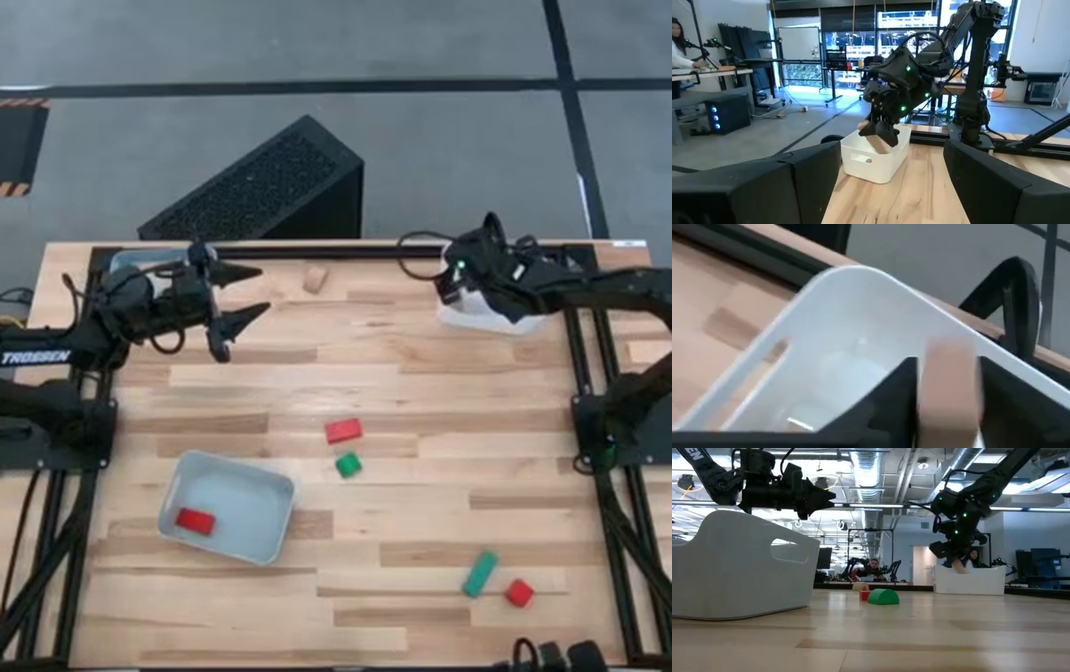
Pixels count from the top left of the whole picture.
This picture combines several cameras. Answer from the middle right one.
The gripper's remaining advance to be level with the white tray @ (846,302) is 44 millimetres.
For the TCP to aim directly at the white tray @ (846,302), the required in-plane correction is 44 millimetres left and 11 millimetres up.
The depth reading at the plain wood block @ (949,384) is 84 millimetres.
